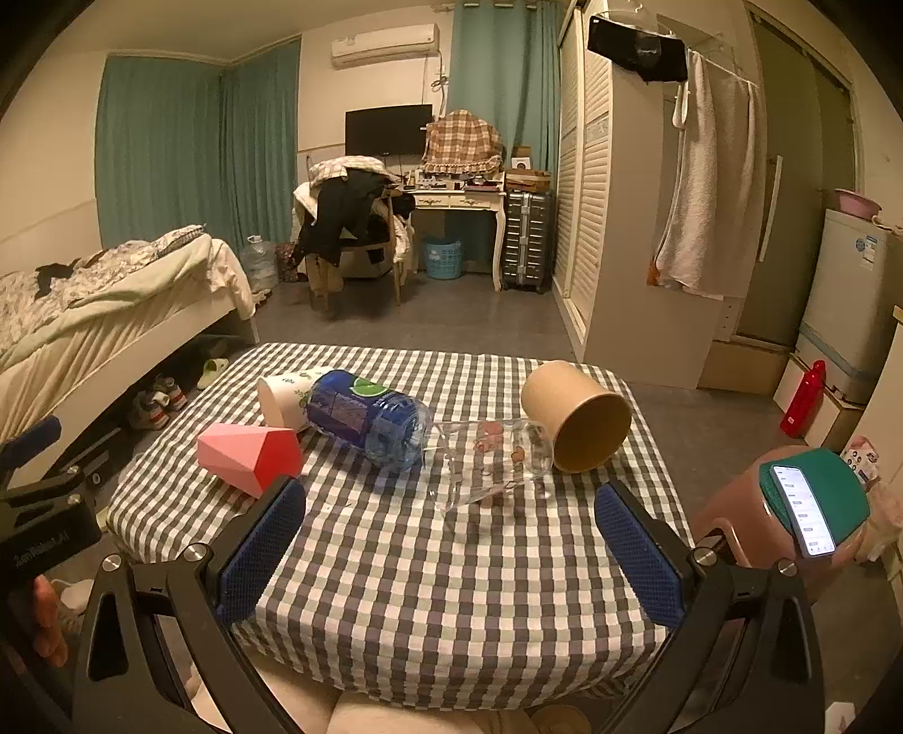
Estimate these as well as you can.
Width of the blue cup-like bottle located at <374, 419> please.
6.0 centimeters
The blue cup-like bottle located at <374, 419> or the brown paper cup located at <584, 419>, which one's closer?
the blue cup-like bottle
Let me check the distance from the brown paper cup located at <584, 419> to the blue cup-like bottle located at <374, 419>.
21.1 centimeters
